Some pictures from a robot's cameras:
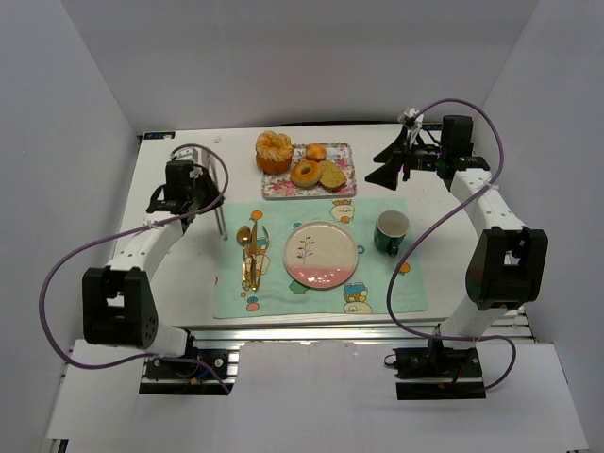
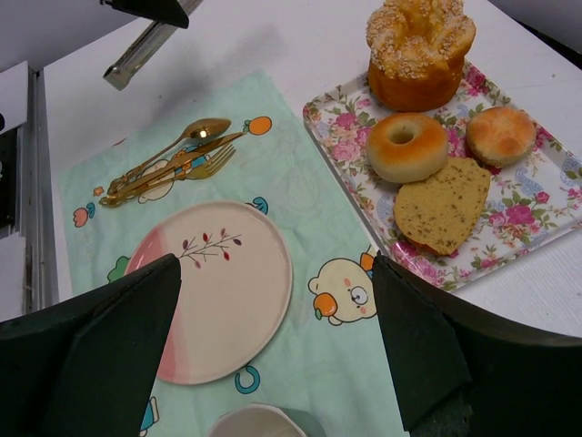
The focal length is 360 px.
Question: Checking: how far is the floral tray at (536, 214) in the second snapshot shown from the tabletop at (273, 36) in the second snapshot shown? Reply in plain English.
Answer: That's roughly 0.458 metres.

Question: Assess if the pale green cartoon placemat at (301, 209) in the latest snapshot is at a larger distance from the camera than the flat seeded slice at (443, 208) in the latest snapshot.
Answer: yep

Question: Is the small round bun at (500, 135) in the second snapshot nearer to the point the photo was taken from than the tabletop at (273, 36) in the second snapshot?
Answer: yep

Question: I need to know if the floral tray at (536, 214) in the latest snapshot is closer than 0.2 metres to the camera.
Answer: nope

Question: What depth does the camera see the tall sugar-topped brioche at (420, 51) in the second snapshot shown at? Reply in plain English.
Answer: I'd say 0.369 metres.

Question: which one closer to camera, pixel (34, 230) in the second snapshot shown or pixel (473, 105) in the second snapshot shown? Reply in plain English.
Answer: Pixel (473, 105) in the second snapshot shown.

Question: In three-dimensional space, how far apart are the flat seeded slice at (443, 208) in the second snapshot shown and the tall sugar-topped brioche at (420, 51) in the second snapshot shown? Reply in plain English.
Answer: The distance is about 0.166 metres.

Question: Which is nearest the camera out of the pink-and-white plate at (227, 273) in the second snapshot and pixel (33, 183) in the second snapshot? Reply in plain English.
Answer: The pink-and-white plate at (227, 273) in the second snapshot sits closer.

